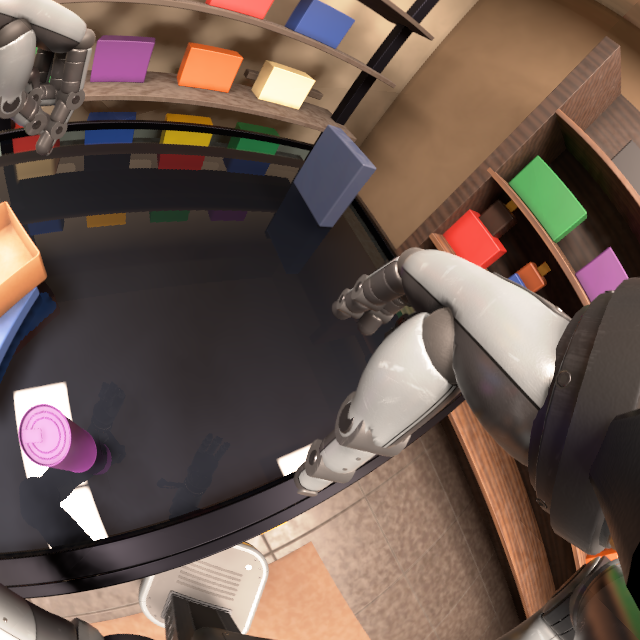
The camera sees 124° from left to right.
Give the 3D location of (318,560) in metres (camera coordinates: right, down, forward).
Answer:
(-0.007, 1.168, 1.103)

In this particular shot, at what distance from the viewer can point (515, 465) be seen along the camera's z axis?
1486 mm

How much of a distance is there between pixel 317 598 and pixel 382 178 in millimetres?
3232

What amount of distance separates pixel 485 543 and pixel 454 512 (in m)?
0.52

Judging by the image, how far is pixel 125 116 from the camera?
1066mm

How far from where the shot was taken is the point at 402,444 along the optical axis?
0.10 meters

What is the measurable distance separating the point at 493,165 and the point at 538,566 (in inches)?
99.27

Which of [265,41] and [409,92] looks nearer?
[265,41]

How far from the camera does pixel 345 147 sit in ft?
2.13

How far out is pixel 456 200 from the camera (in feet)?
4.01

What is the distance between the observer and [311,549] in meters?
1.12

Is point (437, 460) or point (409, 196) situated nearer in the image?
point (437, 460)

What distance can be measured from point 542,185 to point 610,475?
4.872ft

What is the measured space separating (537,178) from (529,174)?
0.04 m

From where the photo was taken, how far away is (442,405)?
87mm

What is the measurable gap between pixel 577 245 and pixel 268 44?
2341mm

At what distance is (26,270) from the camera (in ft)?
0.90

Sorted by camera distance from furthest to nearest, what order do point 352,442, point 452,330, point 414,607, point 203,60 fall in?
point 414,607, point 203,60, point 352,442, point 452,330

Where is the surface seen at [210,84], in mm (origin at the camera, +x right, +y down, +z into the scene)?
(-558, -1201, 1097)

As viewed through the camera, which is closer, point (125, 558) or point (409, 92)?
point (125, 558)

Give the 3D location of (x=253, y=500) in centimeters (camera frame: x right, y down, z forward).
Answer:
(-9.1, 24.7, 34.5)

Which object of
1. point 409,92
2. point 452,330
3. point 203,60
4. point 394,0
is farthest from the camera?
point 409,92

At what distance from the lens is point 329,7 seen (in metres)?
0.88
